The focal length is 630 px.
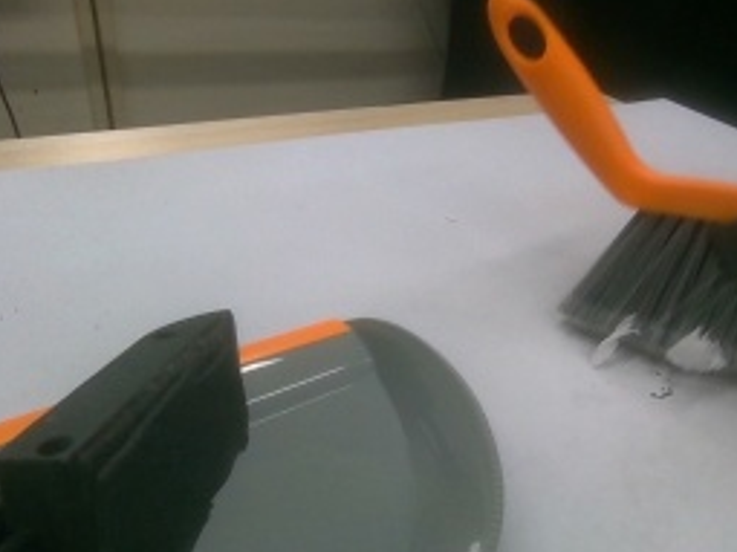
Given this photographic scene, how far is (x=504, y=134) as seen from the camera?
1.693 ft

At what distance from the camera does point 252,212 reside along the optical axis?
0.361 metres

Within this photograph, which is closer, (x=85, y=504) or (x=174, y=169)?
(x=85, y=504)

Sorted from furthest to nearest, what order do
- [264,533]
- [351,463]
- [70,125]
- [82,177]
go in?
[70,125], [82,177], [351,463], [264,533]

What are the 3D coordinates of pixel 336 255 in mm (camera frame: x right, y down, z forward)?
(-15, -10, 329)

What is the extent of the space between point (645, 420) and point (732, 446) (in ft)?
0.116

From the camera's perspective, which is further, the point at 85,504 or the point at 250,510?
the point at 250,510

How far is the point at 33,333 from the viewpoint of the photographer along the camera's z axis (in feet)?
0.854

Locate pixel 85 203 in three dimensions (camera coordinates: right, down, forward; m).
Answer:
(-0.147, -0.038, 0.352)

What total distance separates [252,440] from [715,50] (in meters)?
1.117

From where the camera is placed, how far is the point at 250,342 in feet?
0.872

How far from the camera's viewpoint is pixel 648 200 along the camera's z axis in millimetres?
257

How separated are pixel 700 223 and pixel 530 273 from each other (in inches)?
3.70

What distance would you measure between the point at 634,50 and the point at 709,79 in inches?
7.40

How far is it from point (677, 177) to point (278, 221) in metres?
0.207

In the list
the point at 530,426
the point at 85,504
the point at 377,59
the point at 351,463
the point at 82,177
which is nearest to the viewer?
the point at 85,504

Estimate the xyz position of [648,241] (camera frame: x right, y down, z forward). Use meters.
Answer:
(0.130, -0.016, 0.276)

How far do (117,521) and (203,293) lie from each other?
0.757 feet

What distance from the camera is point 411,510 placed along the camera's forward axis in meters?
0.198

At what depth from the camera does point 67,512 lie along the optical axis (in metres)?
0.064

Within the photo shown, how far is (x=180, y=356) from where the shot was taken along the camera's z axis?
0.084m

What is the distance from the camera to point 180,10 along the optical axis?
4.677ft

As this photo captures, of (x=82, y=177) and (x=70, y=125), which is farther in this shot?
(x=70, y=125)
